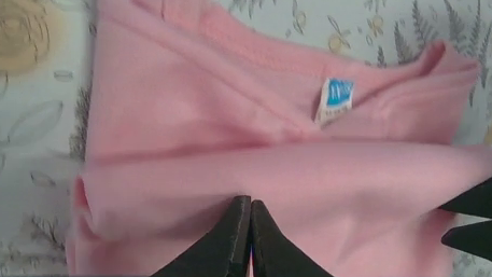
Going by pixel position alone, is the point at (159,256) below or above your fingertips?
below
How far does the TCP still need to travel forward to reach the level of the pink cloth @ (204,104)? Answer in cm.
4.1 centimeters
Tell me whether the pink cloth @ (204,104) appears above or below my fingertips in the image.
above
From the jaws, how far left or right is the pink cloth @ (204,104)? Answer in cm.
left 1.8 centimeters
